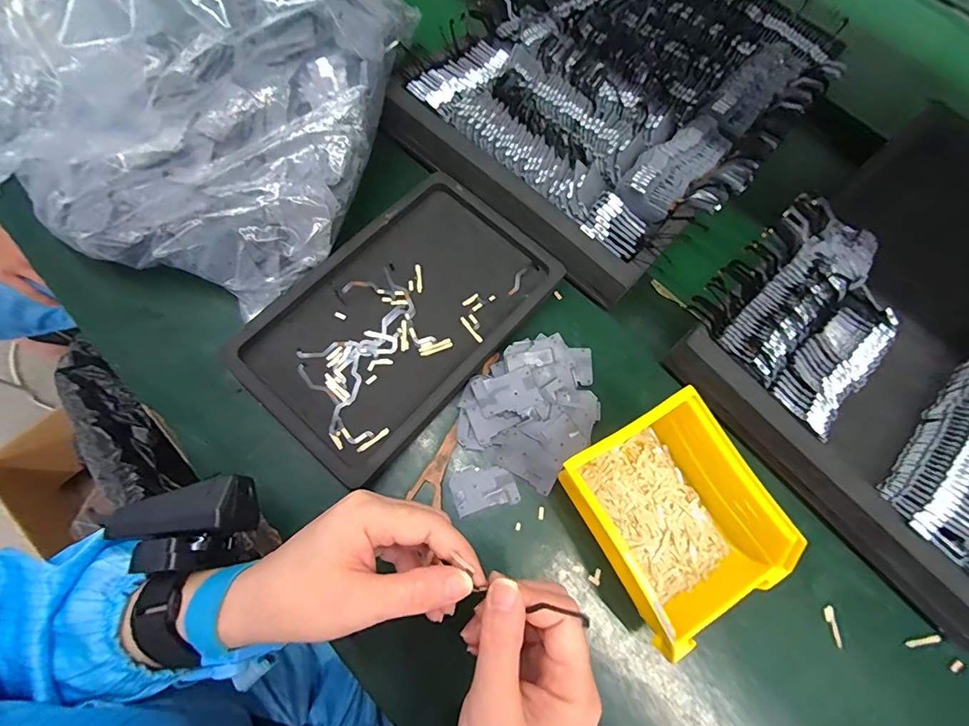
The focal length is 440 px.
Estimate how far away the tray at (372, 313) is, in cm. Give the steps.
Endpoints: (498, 214), (284, 428)
Physical size ~ 24.9 cm
Size in the image = sqrt((498 - 284)**2 + (428 - 214)**2) = 303 px
Distance = focal length * physical size / size in the image = 440 * 24.9 / 303 = 36.2 cm
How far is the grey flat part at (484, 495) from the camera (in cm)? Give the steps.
Endpoints: (451, 497), (515, 480)
Physical size ~ 5.0 cm
Size in the image = sqrt((515 - 451)**2 + (497 - 480)**2) = 66 px
Distance = focal length * physical size / size in the image = 440 * 5.0 / 66 = 33.3 cm
